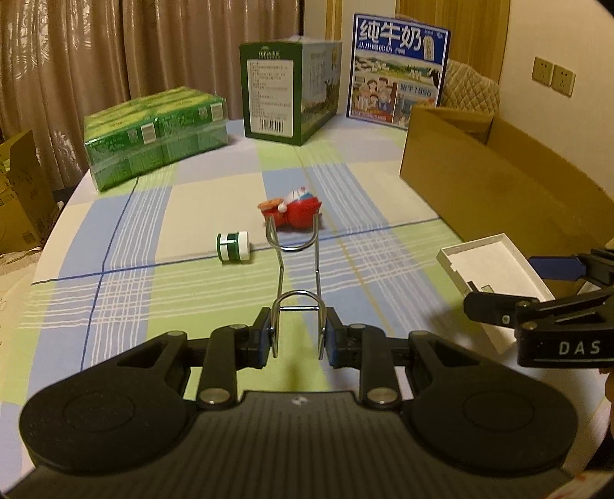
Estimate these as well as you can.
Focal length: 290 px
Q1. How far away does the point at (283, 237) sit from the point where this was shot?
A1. Roughly 33.6cm from the viewpoint.

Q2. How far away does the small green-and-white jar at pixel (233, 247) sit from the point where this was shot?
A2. Roughly 29.1cm from the viewpoint.

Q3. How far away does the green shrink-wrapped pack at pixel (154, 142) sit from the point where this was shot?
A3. Roughly 41.7cm from the viewpoint.

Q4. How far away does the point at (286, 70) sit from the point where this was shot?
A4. Roughly 43.3cm from the viewpoint.

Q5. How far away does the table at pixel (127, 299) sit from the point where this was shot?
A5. Roughly 25.6cm from the viewpoint.

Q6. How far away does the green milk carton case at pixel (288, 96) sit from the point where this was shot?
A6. Roughly 46.6cm from the viewpoint.

